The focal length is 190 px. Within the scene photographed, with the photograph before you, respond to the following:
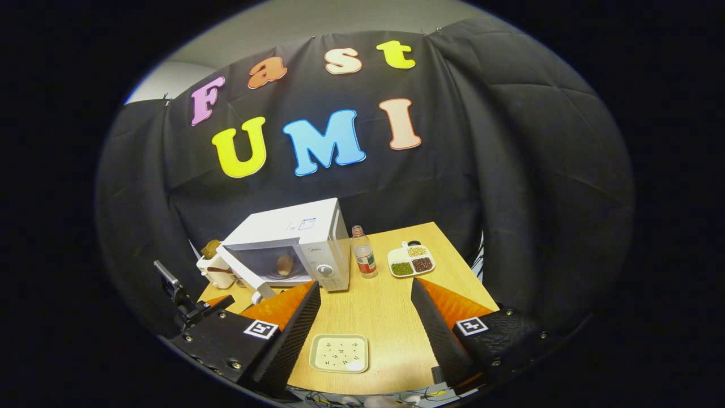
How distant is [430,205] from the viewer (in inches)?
35.98

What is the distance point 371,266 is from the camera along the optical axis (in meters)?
0.56

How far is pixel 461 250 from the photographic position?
95.7cm

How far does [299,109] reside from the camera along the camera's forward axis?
2.298 ft

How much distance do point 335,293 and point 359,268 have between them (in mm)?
126

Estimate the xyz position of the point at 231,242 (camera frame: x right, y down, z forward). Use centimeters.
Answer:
(-43.9, 13.0, 47.5)

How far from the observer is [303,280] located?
1.730 ft

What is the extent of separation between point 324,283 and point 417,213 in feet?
2.08

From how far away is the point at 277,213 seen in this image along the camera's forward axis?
66.4cm

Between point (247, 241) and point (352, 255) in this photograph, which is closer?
point (247, 241)

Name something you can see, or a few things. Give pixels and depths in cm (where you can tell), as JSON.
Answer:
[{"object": "pale square dish", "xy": [338, 353]}, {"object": "bench", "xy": [385, 306], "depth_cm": 44.9}, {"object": "clear bottle", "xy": [365, 259]}, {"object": "food", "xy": [285, 264], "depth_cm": 61.3}]

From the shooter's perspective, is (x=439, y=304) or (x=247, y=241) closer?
(x=439, y=304)

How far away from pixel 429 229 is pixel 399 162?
15.27 inches

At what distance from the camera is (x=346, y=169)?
83.6 cm

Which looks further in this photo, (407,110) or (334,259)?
(407,110)

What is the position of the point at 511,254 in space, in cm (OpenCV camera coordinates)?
(67.6, 24.3, 59.4)

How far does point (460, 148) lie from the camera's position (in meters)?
0.77

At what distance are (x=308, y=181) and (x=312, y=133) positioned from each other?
261 mm
